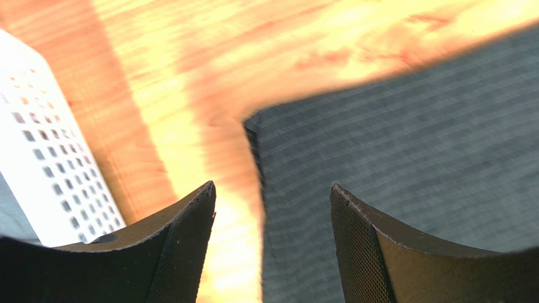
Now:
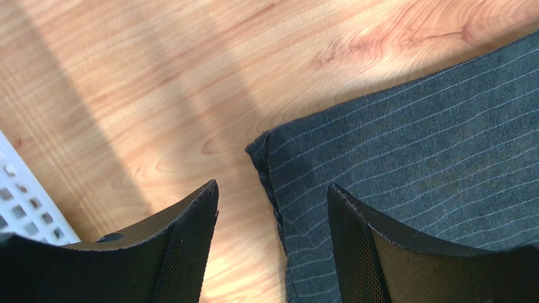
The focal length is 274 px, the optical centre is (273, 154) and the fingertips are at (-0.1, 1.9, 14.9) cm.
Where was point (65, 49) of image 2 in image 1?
[118, 38]
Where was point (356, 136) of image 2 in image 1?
[324, 121]
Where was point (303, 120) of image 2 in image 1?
[287, 105]
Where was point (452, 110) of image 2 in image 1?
[394, 109]
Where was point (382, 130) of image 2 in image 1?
[343, 119]
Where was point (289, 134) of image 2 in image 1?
[276, 114]
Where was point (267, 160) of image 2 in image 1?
[257, 132]
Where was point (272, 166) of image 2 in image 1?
[261, 137]
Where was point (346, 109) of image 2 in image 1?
[319, 101]
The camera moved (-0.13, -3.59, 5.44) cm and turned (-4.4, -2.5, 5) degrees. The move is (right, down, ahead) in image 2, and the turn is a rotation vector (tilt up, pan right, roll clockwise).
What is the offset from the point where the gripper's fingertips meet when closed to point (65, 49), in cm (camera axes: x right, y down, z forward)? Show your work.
In image 1: (118, 38)
Lens distortion: small
Without the rotation = (118, 38) rotated by (4.4, 2.5, -5) degrees = (118, 29)
Parallax in x = 118 - 65 = 53 px
Pixels from centre = 118 - 273 = -155 px
Depth = (focal length · move right - pixels from centre · move ahead) / parallax = (274 · (-0.13) - (-155) · 5.44) / 53 = (-35.62 - (-843.2)) / 53 = 807.58 / 53 = 15.2 cm
Right of the camera ≈ -11.7 cm
Down from the camera ≈ -5.9 cm
From the fingertips = (right, down, depth) - fingertips = (-11.7, -5.9, 15.2) - (-0.1, 1.9, 14.9) = (-11.6, -7.8, 0.3) cm
If I closed now, would that point be between the fingertips? no
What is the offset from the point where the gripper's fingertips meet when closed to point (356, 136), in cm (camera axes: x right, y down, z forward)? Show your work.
In image 1: (324, 121)
Lens distortion: small
Without the rotation = (324, 121) rotated by (4.4, 2.5, -5) degrees = (333, 94)
Parallax in y = 94 - 136 = -42 px
Pixels from centre = 94 - 154 = -60 px
Depth = (focal length · move down - pixels from centre · move ahead) / parallax = (274 · (-3.59) - (-60) · 5.44) / (-42) = (-983.66 - (-326.4)) / (-42) = -657.26 / (-42) = 15.6 cm
Right of the camera = (x - centre x) · depth / focal length = (356 - 273) · 15.6 / 274 = 4.7 cm
Down from the camera = (y - centre y) · depth / focal length = (136 - 154) · 15.6 / 274 = -1.0 cm
From the fingertips = (right, down, depth) - fingertips = (4.7, -1.0, 15.6) - (-0.1, 1.9, 14.9) = (4.8, -2.9, 0.7) cm
If I closed now, would that point be between the fingertips? no
